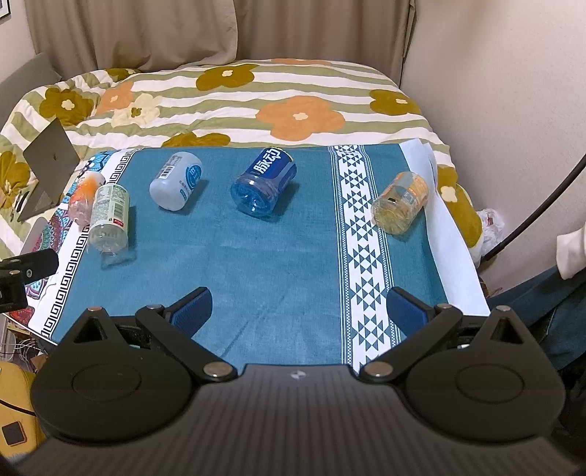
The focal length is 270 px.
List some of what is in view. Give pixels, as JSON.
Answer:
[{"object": "black cable", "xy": [538, 212]}]

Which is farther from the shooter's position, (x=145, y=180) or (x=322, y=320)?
(x=145, y=180)

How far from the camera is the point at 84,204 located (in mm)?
328

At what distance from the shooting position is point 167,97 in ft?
3.17

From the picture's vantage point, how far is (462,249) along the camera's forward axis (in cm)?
28.1

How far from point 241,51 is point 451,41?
1047 mm

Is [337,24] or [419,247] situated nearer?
[419,247]

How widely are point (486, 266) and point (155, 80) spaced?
1566 mm

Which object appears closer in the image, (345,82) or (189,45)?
(345,82)

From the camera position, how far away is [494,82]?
0.60 metres

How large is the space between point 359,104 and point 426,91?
419 mm

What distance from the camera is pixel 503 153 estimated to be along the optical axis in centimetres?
63.3

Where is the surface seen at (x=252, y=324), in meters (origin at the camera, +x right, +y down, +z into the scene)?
(-0.050, 0.111, 0.289)

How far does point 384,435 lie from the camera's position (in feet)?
0.12

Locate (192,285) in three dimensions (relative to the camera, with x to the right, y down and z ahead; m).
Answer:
(-0.128, 0.075, 0.314)

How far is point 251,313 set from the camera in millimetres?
297

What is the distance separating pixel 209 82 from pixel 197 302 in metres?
1.14

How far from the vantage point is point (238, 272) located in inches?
12.92
